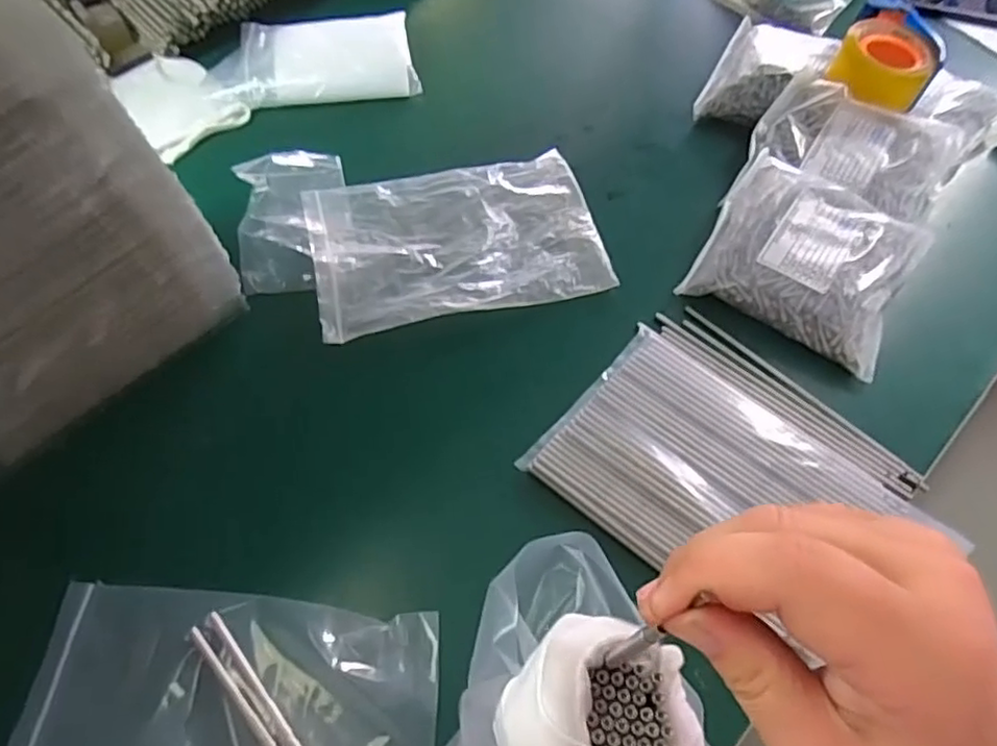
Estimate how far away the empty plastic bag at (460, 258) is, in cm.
71.9
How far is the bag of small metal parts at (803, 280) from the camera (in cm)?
68.5
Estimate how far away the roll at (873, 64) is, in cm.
76.1
